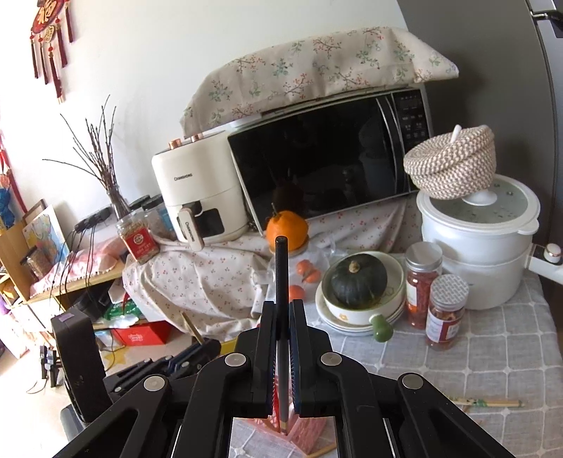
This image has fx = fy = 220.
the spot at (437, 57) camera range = 14.4 inches.
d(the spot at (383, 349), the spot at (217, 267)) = 18.2 inches.
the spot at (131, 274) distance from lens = 28.2 inches.
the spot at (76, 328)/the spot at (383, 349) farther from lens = The spot at (383, 349).
